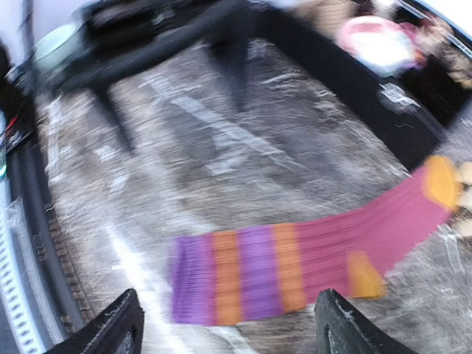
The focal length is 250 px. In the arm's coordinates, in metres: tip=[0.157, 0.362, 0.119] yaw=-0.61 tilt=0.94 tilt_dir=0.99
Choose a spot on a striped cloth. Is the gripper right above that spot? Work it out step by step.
Striped cloth: pixel (259, 272)
Where the gripper would land: (235, 303)
Offset right in the picture ≈ 0.020 m
Offset up in the picture ≈ 0.026 m
Picture right, in the arm's axes = (cos(yaw), sin(yaw)) = (cos(-0.61), sin(-0.61)) = (0.820, -0.573)
Picture up, in the arm's axes = (-sin(yaw), cos(yaw)) = (0.573, 0.820)
Move = offset right × picture right + offset up × picture up = 0.020 × (0.820, -0.573) + 0.026 × (0.573, 0.820) = (0.031, 0.010) m
Target = tip + move = (0.157, 0.362) + (0.031, 0.010) = (0.188, 0.372) m
Distance to move = √(0.031² + 0.010²) = 0.033 m
Lined up (within 0.02 m)? 0.033 ≥ 0.02, so no
